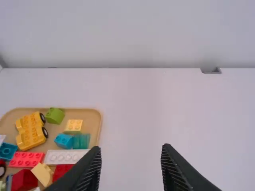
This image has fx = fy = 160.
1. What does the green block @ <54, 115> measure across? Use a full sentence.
The green block @ <54, 115> has a width of 4.3cm.
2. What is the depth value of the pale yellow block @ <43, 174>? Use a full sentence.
The camera's distance to the pale yellow block @ <43, 174> comes out to 28.8cm.
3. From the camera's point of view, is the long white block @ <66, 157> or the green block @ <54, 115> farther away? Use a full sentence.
Of the green block @ <54, 115> and the long white block @ <66, 157>, the one farther from the camera is the green block.
